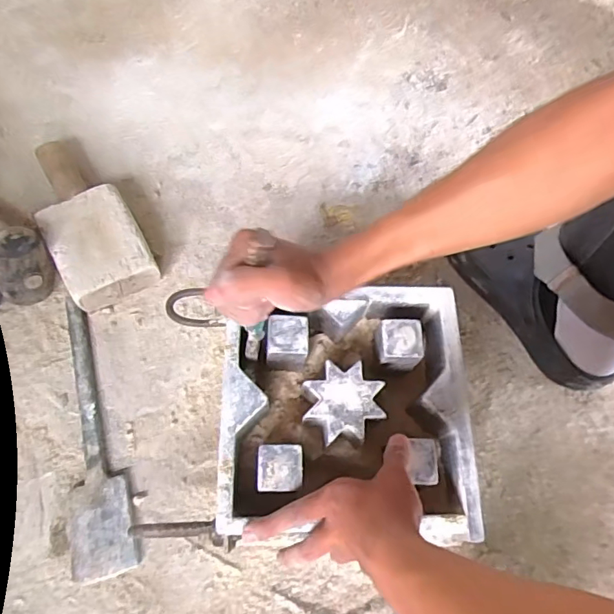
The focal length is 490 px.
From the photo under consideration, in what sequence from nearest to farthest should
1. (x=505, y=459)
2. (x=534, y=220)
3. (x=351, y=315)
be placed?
(x=534, y=220), (x=351, y=315), (x=505, y=459)

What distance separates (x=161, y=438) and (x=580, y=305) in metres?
0.469

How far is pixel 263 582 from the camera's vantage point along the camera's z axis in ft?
1.683

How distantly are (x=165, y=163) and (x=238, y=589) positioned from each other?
54.6cm

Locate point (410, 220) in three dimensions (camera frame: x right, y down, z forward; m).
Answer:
(0.077, -0.064, 0.365)

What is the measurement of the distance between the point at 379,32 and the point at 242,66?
0.795 ft

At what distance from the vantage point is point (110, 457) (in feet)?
1.817

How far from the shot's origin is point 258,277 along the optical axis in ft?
1.130

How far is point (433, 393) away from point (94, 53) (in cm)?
70.1

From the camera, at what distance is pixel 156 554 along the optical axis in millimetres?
519

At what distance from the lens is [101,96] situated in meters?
0.725

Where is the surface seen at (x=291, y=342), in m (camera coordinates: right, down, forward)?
(-0.015, 0.034, 0.472)

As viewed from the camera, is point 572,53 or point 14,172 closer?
point 14,172

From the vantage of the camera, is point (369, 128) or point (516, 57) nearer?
point (369, 128)

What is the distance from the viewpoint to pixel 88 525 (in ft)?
1.704

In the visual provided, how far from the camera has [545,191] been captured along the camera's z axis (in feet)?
1.151

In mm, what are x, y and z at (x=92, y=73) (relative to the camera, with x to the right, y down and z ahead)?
(-319, -348, 736)

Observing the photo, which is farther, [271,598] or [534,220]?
[271,598]

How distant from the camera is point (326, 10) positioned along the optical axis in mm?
831

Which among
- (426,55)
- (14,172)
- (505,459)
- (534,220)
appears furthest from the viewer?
(426,55)

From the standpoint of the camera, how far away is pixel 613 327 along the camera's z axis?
0.489m

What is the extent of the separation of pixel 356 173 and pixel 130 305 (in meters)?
0.355

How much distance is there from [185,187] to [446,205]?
0.435 metres
